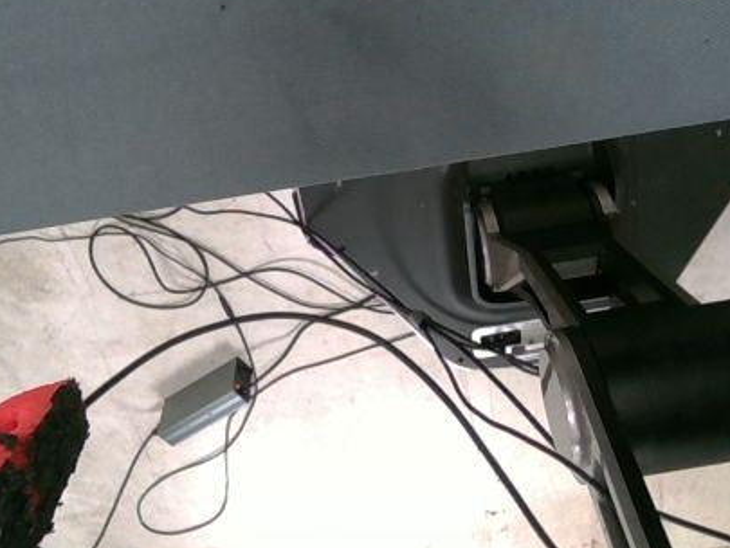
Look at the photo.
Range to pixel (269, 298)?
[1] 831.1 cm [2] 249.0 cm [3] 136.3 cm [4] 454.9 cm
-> [3] 136.3 cm
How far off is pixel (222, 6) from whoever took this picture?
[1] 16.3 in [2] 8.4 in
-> [2] 8.4 in
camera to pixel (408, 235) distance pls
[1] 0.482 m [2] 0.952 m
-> [2] 0.952 m
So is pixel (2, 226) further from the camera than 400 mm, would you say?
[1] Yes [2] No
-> [2] No
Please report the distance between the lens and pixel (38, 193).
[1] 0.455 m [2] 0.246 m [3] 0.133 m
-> [2] 0.246 m
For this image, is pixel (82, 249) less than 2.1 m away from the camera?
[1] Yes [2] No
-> [1] Yes
